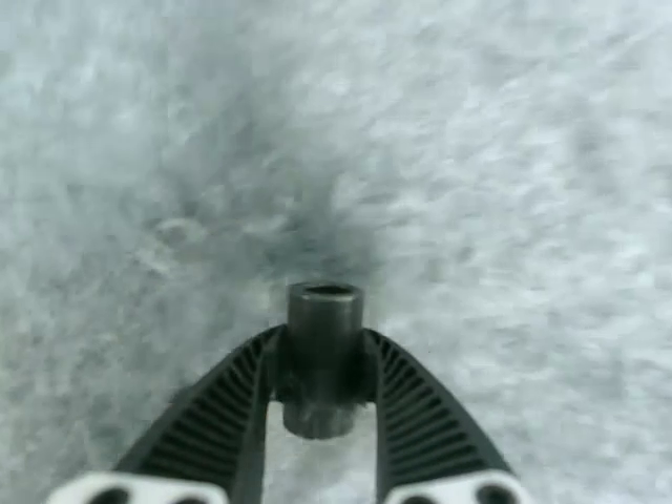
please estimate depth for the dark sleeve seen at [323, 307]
Close to 11.3cm.

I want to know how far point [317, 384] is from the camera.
Roughly 11.5cm.

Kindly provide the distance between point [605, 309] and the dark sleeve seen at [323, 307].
Somewhere around 9.1cm.

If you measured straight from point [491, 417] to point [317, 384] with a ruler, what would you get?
Around 6.2cm.

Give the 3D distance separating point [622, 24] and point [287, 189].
~12.2cm

